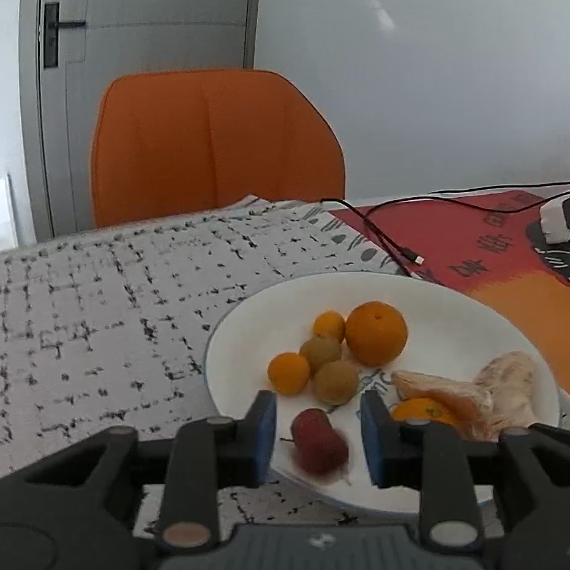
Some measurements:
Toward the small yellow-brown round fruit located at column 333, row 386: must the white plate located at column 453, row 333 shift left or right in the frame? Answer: Left
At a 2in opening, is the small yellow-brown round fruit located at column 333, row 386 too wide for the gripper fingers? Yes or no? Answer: No
